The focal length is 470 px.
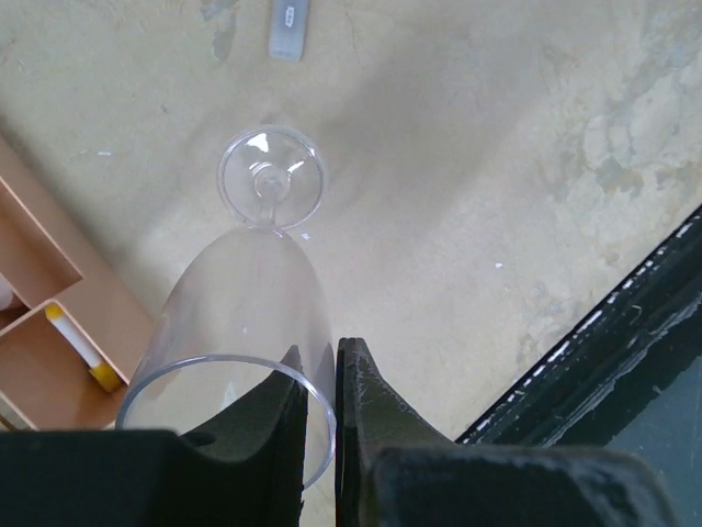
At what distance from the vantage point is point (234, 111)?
0.35m

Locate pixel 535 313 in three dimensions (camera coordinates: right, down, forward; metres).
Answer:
(0.165, 0.045, 0.416)

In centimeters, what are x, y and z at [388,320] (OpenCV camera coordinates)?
(3.2, 4.8, 39.8)

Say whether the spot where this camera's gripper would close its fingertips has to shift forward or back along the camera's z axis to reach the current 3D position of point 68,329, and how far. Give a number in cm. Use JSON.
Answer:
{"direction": "forward", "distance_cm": 14.7}

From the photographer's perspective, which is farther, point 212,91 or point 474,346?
point 474,346

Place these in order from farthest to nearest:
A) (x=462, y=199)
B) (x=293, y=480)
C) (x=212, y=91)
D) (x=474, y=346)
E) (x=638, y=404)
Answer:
(x=638, y=404), (x=474, y=346), (x=462, y=199), (x=212, y=91), (x=293, y=480)

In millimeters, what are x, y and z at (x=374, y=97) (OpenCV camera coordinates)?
(18, -126, 359)

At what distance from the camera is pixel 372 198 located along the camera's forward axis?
0.38 meters

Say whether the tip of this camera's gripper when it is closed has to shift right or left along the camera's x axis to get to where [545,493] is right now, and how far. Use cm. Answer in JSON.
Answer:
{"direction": "right", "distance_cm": 1.8}

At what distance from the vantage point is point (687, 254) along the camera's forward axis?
1.379ft

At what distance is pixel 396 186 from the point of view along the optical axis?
376mm

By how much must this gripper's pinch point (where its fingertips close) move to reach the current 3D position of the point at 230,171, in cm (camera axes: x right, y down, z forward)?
(-6.7, -8.2, 13.9)

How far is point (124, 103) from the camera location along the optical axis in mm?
337

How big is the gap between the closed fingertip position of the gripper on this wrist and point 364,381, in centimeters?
4.2

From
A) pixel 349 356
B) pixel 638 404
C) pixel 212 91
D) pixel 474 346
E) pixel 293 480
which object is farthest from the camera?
pixel 638 404

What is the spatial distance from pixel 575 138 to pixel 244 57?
27.1 cm

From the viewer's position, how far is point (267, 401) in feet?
0.31

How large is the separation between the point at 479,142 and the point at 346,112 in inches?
4.34

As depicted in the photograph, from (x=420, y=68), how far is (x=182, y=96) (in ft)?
0.58

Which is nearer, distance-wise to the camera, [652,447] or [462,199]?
[462,199]

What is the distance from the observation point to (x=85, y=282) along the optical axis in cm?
31.3

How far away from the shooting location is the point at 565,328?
42.3 centimetres

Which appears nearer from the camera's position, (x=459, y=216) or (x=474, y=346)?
(x=459, y=216)

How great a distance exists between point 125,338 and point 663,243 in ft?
1.48

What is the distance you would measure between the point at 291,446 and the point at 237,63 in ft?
1.04

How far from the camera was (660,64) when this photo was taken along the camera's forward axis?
15.12 inches

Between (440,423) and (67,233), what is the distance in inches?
13.36
